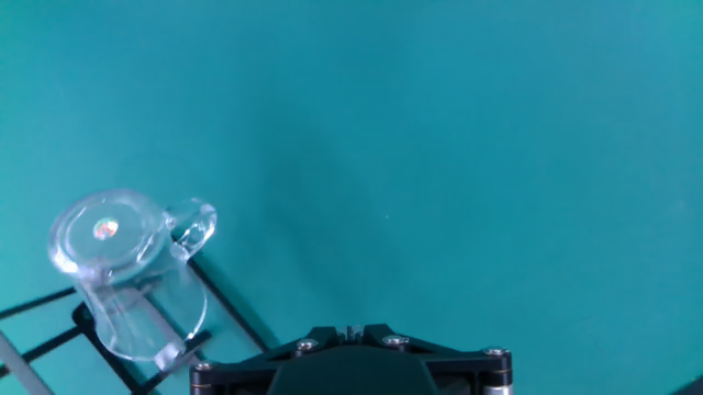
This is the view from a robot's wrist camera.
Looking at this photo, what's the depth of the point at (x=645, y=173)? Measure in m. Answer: 0.46 metres
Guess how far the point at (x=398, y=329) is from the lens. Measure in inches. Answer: 18 inches
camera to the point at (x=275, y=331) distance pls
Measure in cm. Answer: 46 centimetres
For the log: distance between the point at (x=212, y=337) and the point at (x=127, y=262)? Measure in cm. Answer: 17 centimetres
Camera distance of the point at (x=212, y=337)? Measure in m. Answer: 0.46 metres
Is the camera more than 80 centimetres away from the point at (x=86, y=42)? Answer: no
